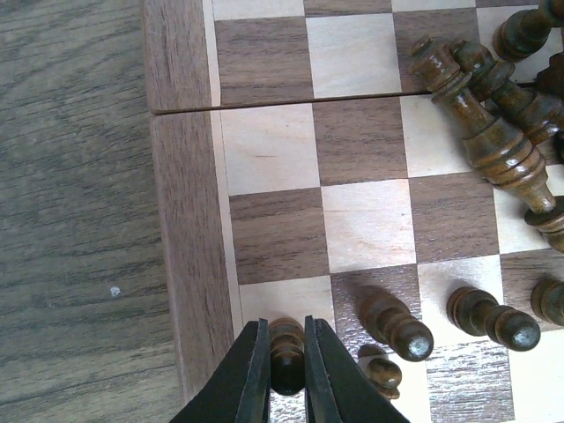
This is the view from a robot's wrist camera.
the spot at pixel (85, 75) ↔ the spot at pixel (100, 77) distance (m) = 0.006
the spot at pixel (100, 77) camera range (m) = 0.136
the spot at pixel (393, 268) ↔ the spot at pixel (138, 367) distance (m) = 0.106
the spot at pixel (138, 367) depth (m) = 0.136
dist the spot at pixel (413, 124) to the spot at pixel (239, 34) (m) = 0.067
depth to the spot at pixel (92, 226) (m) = 0.135
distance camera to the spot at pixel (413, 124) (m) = 0.119
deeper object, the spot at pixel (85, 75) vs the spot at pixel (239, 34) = spot at pixel (85, 75)
